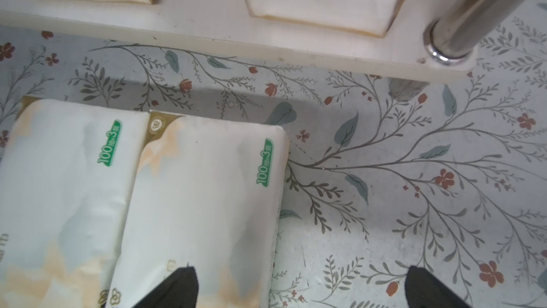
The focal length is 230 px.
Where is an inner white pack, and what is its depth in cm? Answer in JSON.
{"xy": [207, 190], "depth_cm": 13.5}
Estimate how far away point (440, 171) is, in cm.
19.6
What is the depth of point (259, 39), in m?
0.143
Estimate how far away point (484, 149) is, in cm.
19.9
